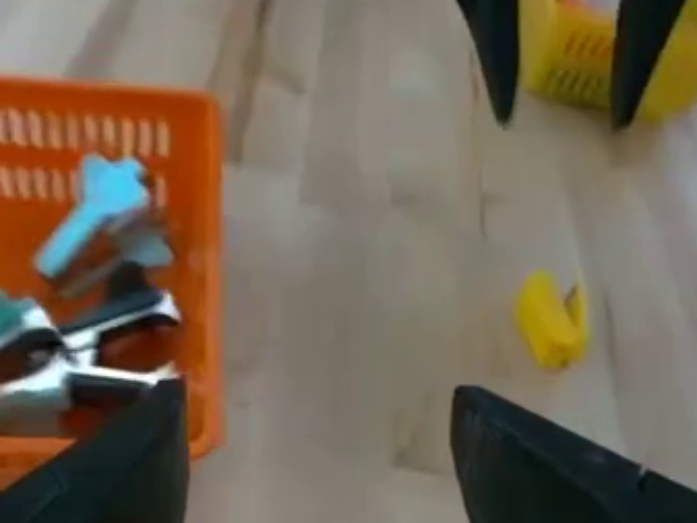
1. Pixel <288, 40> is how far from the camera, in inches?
Approx. 20.7 in
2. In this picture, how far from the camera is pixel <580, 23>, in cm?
Approx. 47.1 cm
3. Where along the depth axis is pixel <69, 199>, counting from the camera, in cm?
Approx. 32.5 cm
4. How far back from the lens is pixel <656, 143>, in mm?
Approx. 560 mm
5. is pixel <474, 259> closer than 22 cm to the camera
Nope
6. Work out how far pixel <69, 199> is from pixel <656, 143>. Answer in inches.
Approx. 17.7 in
